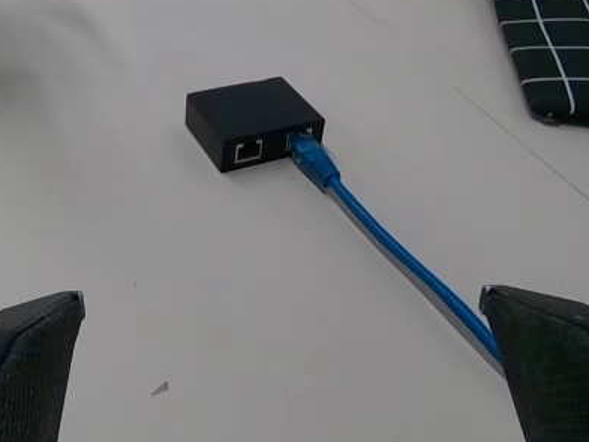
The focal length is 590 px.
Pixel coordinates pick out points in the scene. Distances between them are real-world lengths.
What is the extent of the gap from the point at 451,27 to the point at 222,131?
0.24 m

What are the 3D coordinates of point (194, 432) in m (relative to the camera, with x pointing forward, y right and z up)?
(0.179, -0.031, -0.066)

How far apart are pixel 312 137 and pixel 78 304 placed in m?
0.20

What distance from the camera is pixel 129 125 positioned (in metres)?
0.30

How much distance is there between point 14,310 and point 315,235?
17.9 cm

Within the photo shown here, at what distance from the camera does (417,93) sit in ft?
1.19

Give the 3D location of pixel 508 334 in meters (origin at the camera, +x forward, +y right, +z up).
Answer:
(0.098, 0.034, -0.018)

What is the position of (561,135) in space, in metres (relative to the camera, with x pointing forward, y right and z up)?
(0.347, 0.146, 0.047)

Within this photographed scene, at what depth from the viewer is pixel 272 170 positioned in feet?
0.92

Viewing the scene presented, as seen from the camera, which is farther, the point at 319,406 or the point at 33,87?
the point at 33,87

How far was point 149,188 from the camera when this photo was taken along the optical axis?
26.3cm

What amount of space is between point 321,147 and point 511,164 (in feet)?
0.35

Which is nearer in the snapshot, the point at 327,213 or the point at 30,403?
the point at 30,403

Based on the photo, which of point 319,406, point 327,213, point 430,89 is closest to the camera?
point 319,406

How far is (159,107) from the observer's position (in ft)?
1.02

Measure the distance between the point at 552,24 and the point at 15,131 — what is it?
13.42 inches

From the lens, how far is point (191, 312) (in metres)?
0.21

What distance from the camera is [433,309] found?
0.23 m

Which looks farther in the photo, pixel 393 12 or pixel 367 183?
pixel 393 12

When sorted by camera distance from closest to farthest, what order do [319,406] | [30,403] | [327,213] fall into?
1. [30,403]
2. [319,406]
3. [327,213]

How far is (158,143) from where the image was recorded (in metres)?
0.29

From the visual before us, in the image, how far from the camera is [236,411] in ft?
0.62

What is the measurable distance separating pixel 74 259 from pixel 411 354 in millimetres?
132
